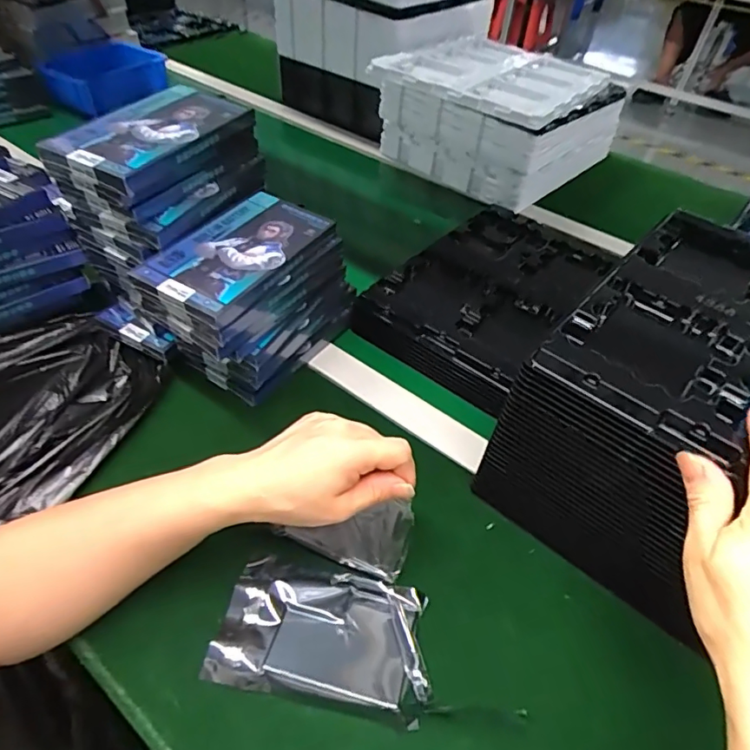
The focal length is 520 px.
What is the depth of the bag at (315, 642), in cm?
36.8
